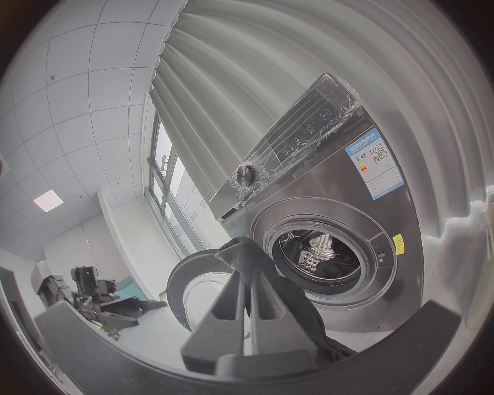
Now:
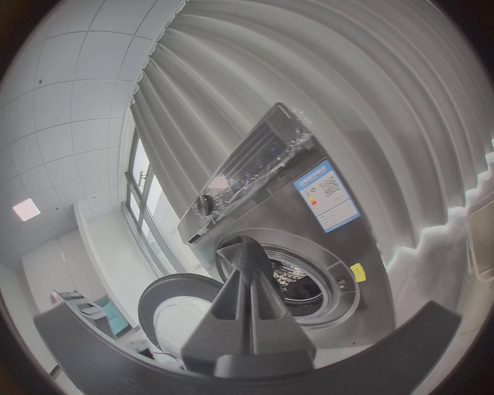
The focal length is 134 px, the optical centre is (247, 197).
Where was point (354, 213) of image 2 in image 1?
[399, 181]
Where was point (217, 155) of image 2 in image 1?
[244, 134]
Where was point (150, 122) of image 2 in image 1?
[172, 105]
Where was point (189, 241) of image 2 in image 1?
[222, 217]
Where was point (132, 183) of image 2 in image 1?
[155, 168]
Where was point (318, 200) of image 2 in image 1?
[368, 166]
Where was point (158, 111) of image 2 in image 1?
[180, 94]
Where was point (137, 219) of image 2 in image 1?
[160, 203]
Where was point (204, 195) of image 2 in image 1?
[246, 165]
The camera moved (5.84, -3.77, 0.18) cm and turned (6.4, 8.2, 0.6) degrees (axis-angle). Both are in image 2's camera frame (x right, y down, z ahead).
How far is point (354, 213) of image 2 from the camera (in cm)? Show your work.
In image 1: (399, 181)
Lens distortion: too large to triangulate
Estimated depth ≈ 18.0 cm
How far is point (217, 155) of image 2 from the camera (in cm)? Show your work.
In image 1: (244, 134)
Lens distortion: small
Corrected for the turn = (244, 134) rotated by (-6.4, -8.2, -0.6) degrees = (225, 151)
Shift in x = 225 - 217 = 8 px, too small to triangulate
Estimated depth ≈ 83.5 cm
